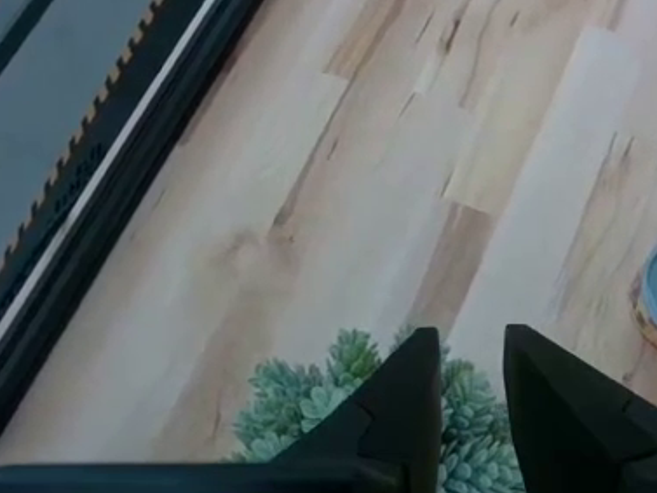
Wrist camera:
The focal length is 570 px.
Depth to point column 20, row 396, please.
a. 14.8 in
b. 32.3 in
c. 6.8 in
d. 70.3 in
a

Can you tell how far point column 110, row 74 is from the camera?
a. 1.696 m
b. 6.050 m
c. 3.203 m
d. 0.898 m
a

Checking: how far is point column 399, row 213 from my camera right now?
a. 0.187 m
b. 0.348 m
b

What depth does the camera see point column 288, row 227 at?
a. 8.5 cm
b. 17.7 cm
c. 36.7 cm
c

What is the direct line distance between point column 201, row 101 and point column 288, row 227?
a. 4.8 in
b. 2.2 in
a

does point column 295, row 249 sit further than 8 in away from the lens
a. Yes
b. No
a

